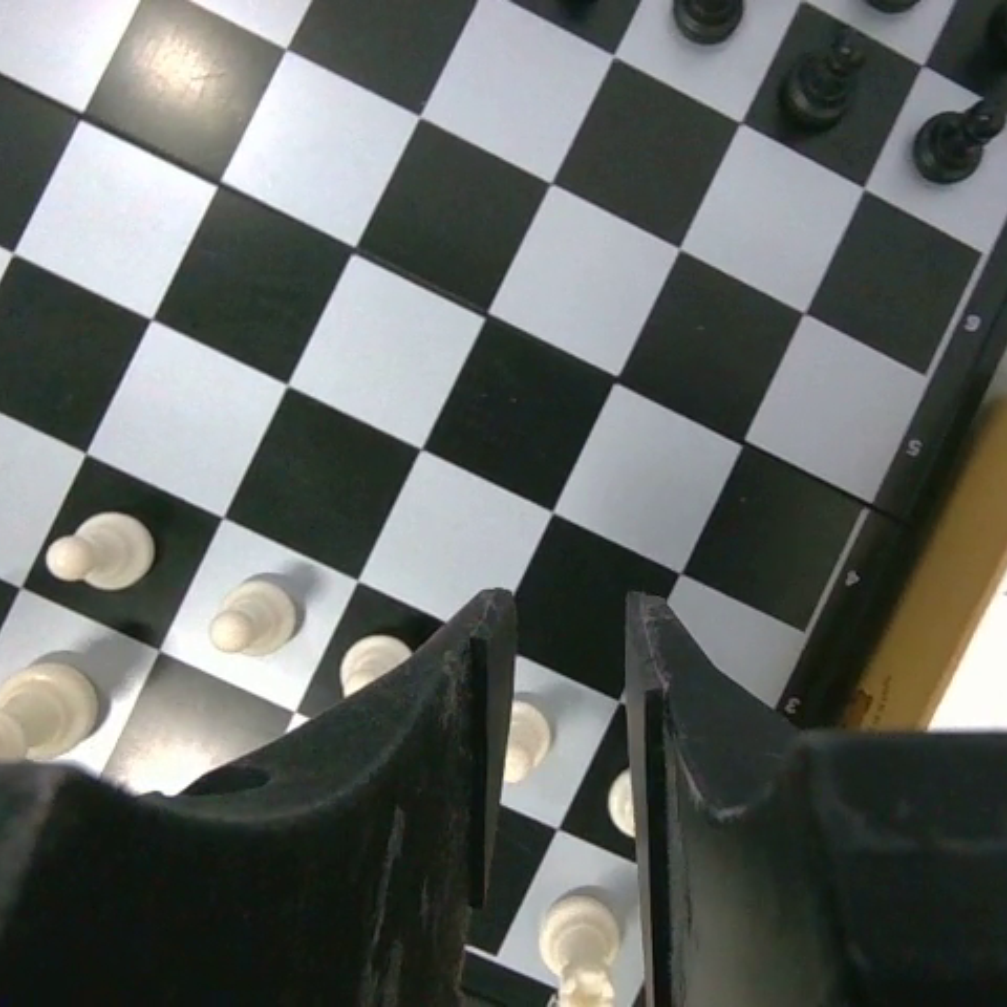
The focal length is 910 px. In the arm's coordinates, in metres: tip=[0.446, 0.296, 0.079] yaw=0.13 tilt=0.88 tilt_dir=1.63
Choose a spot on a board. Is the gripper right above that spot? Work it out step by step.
Board: at (405, 292)
Spot straight below the gripper: (560, 585)
Error right in the image ~ -0.033 m
Error up in the image ~ 0.064 m
Image right, in the arm's axes = (cos(yaw), sin(yaw)) = (cos(0.13), sin(0.13)) = (0.992, 0.130)
Image up, in the arm's axes = (-sin(yaw), cos(yaw)) = (-0.130, 0.992)
Move = error right * image right + error up * image up = -0.033 * (0.992, 0.130) + 0.064 * (-0.130, 0.992) = (-0.041, 0.059) m
Goal = tip + move = (0.446, 0.296) + (-0.041, 0.059) = (0.405, 0.355) m
Length of the move = sqrt((-0.041)**2 + 0.059**2) = 0.072 m
Lined up (within 0.02 m)? 0.072 >= 0.02, so no
